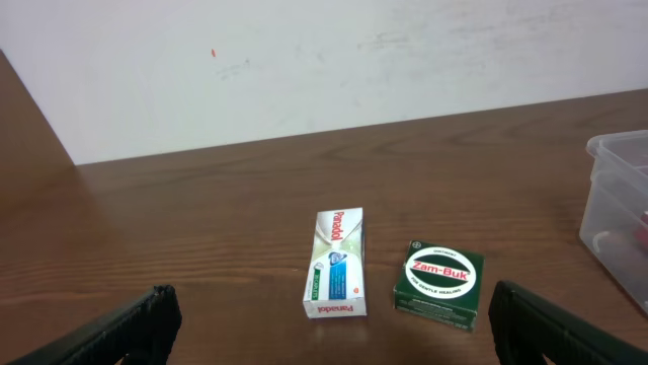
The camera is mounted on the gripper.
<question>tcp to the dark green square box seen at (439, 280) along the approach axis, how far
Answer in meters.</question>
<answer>0.133 m</answer>
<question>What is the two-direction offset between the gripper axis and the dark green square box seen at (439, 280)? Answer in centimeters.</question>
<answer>Right 9.3 cm, then down 11.5 cm</answer>
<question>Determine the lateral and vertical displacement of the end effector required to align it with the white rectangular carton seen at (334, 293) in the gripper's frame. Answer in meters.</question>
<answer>Right 0.008 m, then down 0.127 m</answer>
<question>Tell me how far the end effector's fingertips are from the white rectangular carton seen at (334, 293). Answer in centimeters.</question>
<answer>18.2 cm</answer>
